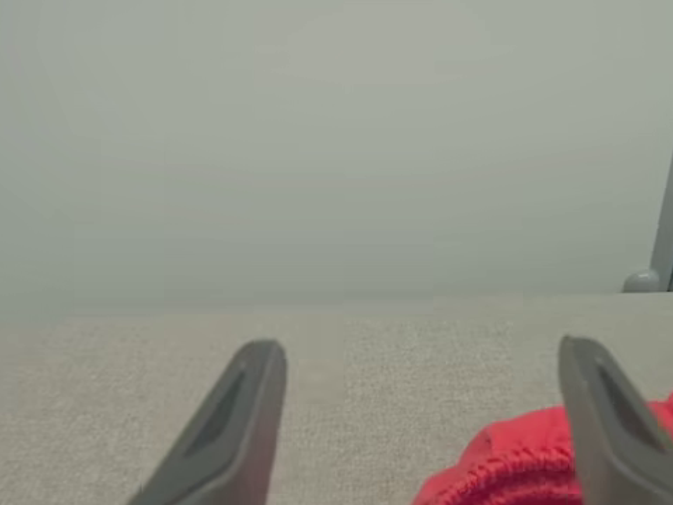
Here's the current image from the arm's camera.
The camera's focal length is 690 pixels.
Prompt: Can you measure the spot at pixel 171,83 to the spot at pixel 299,410?
A: 122 mm
B: 222 mm
C: 405 mm
Response: C

Prompt: In the actual world, the spot at pixel 136,244 is how far from the spot at pixel 218,4?
A: 238 mm
B: 415 mm
C: 724 mm
D: 1264 mm
Response: A

Prompt: Quick one: depth of the spot at pixel 136,244?
A: 698 mm
B: 288 mm
C: 449 mm
Response: A

